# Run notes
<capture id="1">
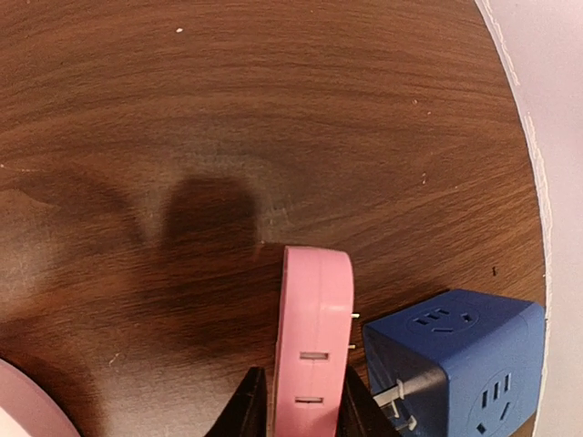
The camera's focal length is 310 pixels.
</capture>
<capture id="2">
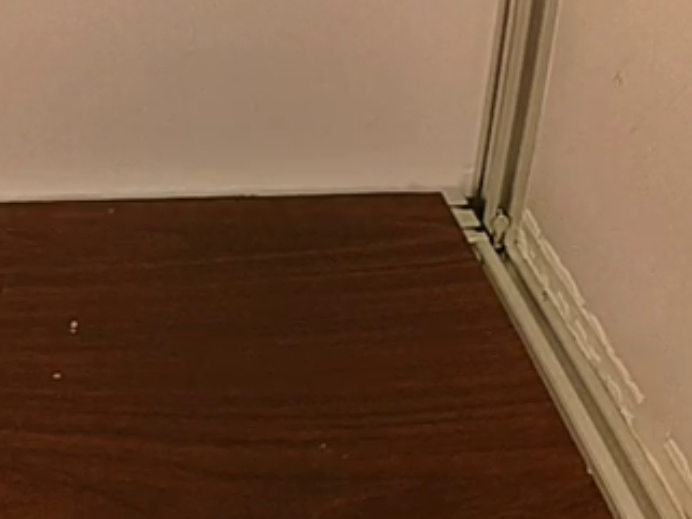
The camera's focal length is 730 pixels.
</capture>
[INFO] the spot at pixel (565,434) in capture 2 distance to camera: 12 in.
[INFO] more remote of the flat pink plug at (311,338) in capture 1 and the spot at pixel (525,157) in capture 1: The spot at pixel (525,157) in capture 1.
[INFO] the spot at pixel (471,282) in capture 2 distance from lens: 15 in.
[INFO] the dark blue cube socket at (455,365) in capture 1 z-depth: 3 in.
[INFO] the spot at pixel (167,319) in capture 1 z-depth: 4 in.
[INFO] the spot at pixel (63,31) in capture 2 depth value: 16 in.
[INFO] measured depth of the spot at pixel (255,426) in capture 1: 3 in.
